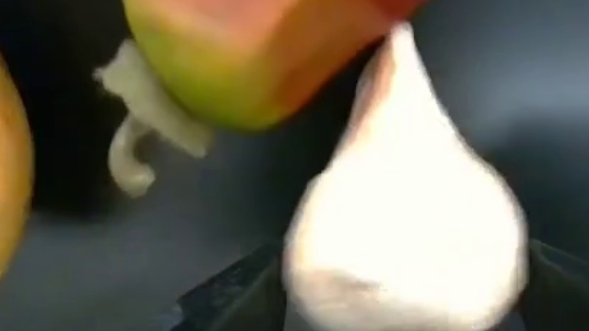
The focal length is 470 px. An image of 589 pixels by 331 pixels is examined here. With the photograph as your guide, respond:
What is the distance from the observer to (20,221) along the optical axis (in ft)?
0.342

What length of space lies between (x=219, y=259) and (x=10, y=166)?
2.11 inches

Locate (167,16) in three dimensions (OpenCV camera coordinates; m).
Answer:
(-0.023, -0.027, 0.091)

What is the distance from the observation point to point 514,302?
92mm

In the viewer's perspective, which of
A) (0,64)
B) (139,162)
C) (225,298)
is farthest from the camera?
(139,162)

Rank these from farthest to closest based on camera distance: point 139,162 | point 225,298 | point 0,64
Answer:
point 139,162 > point 0,64 > point 225,298

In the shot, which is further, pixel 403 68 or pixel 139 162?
pixel 139 162

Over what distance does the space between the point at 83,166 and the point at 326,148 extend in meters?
0.065

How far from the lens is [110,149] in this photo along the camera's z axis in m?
0.129

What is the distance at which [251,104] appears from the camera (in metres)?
0.096

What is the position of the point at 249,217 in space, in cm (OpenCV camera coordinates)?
(-1.1, 1.4, 12.7)

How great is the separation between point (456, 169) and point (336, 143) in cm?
3.3

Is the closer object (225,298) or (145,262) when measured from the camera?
(225,298)

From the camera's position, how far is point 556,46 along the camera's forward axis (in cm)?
10.6

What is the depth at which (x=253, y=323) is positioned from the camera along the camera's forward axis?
8.1 cm

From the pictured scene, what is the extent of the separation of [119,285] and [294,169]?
0.203 feet

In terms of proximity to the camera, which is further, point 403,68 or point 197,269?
point 197,269

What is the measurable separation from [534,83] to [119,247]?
0.118 metres

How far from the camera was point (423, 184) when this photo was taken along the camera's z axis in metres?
0.092

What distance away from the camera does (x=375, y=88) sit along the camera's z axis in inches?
3.82

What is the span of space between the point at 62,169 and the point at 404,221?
9.3 centimetres

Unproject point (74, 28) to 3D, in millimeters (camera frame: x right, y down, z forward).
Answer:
(-53, -33, 124)

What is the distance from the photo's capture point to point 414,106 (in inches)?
3.71
